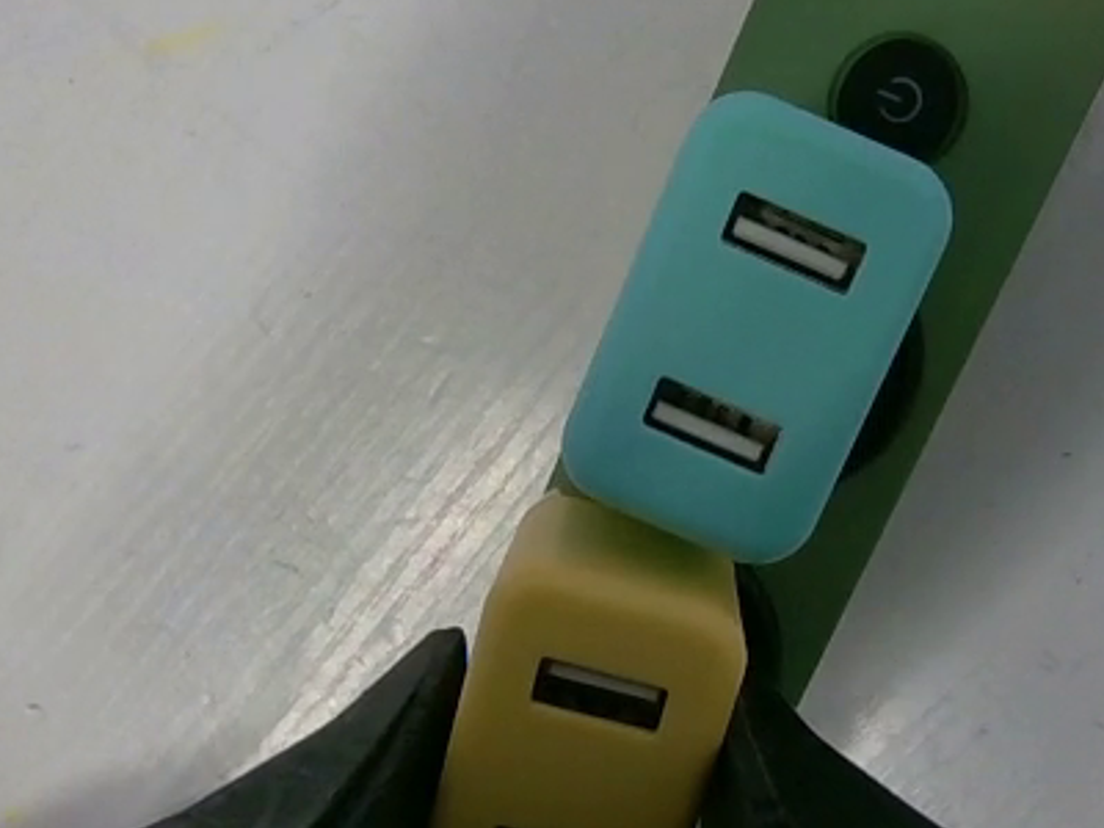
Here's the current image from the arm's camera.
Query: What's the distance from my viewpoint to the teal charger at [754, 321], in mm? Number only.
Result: 92
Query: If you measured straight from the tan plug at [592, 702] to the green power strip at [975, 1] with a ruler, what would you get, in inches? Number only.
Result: 3.6
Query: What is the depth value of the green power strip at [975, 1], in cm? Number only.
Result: 12.5
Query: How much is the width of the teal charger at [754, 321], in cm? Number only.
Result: 2.3
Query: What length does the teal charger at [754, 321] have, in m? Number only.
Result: 0.037
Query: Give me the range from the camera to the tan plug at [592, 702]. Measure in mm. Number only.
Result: 106
